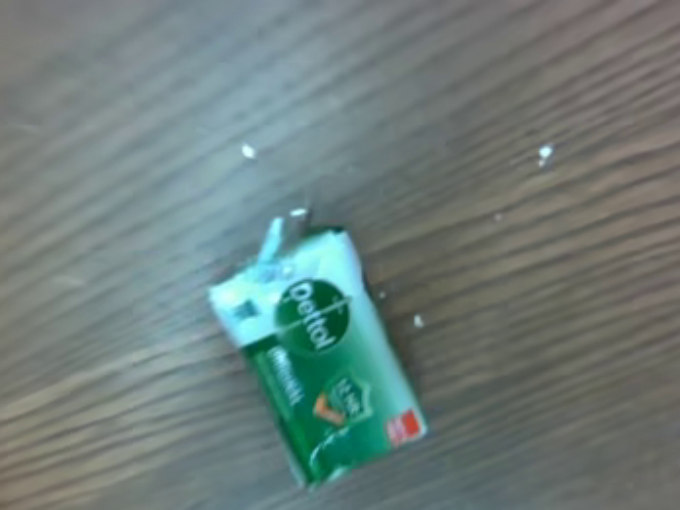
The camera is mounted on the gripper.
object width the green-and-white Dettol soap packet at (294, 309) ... 5.0 cm
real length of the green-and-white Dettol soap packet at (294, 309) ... 9.1 cm
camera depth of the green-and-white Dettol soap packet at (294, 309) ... 23.4 cm
